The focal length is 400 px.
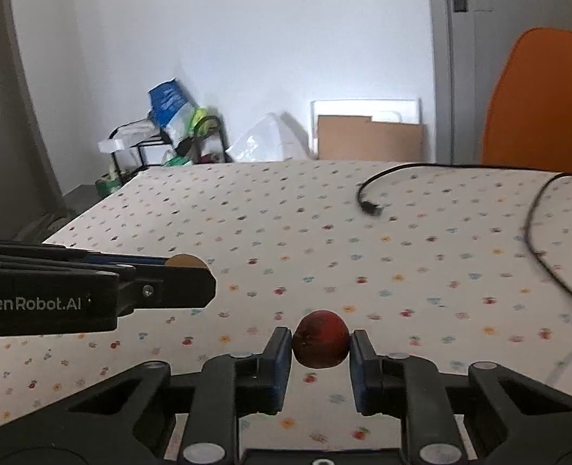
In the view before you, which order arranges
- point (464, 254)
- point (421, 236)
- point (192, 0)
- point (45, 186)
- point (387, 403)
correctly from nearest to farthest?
1. point (387, 403)
2. point (464, 254)
3. point (421, 236)
4. point (192, 0)
5. point (45, 186)

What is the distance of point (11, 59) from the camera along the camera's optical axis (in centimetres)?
195.1

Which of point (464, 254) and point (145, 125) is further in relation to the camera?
point (145, 125)

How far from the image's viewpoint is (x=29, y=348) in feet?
0.85

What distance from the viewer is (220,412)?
69mm

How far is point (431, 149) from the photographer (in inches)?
59.69

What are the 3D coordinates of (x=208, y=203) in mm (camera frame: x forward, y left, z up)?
(422, 82, 31)

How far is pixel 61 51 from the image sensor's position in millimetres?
1965

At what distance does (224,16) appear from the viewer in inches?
62.37

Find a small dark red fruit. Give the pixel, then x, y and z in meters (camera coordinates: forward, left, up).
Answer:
(321,339), at (0.122, -0.011, -0.033)

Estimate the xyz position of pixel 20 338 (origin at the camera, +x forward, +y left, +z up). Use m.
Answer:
(0.271, 0.221, -0.084)

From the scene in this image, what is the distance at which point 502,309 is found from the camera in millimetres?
216

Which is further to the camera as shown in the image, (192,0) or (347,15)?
(192,0)

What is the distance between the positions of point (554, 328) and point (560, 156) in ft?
1.25

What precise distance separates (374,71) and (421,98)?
0.21 meters

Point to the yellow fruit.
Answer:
[185,261]

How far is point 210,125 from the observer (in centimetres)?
181.5

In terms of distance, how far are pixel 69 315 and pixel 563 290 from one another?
0.871 ft

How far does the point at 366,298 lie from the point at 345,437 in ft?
0.33
